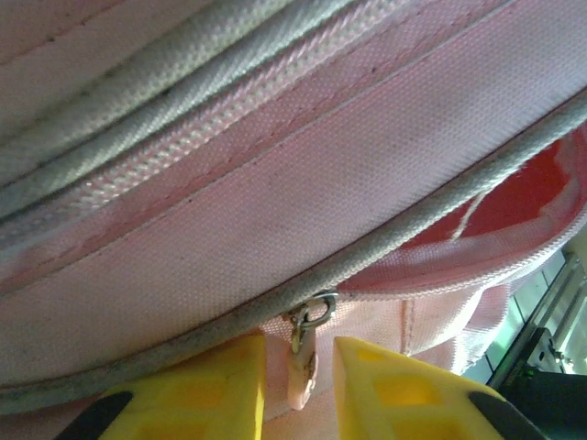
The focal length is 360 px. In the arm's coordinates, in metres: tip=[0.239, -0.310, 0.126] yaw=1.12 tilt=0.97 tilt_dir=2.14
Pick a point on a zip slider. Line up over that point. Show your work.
Zip slider: pixel (303, 357)
Going straight down, the gripper lands at: (297, 354)
Gap right in the image: about -0.008 m
Gap up in the image: about 0.000 m
Image right, in the arm's axes = (cos(yaw), sin(yaw)) = (cos(1.12), sin(1.12)) = (0.436, 0.900)
Image up, in the arm's axes = (-sin(yaw), cos(yaw)) = (-0.900, 0.436)
Move = gap right * image right + gap up * image up = -0.008 * (0.436, 0.900) + 0.000 * (-0.900, 0.436) = (-0.003, -0.007) m
Goal = tip + move = (0.239, -0.310) + (-0.003, -0.007) = (0.236, -0.317) m
Length of the move = sqrt((-0.003)^2 + (-0.007)^2) = 0.008 m
Lined up before moving (within 0.02 m)? 0.008 < 0.02, so yes
